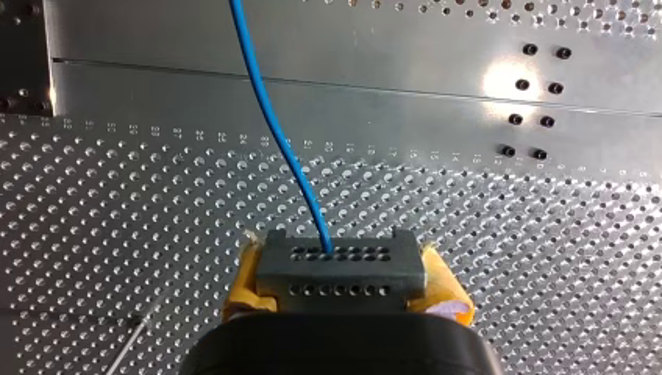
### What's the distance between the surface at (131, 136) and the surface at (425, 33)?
0.279 m

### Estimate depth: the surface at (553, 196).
0.454 m

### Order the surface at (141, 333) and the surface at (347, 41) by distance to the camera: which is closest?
The surface at (347, 41)

